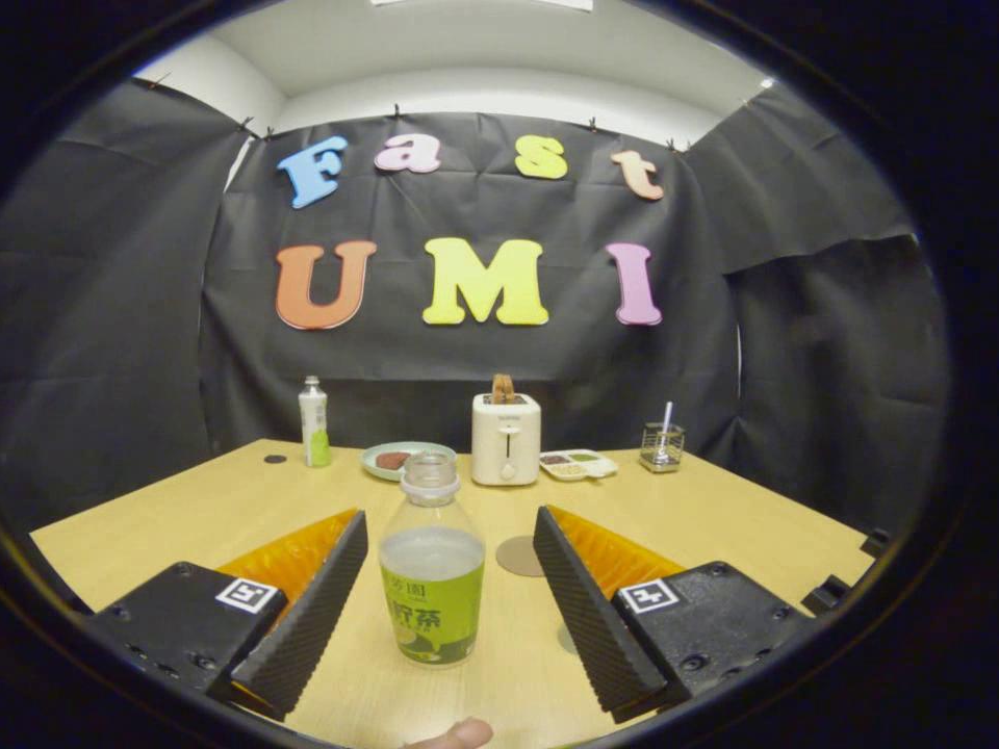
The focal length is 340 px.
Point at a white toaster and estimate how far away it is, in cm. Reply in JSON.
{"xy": [505, 422], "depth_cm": 56.9}
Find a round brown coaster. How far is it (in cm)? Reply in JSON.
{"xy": [514, 554], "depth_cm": 33.3}
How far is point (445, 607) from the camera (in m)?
0.128
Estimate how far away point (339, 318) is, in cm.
85.4
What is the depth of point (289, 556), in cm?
9.2
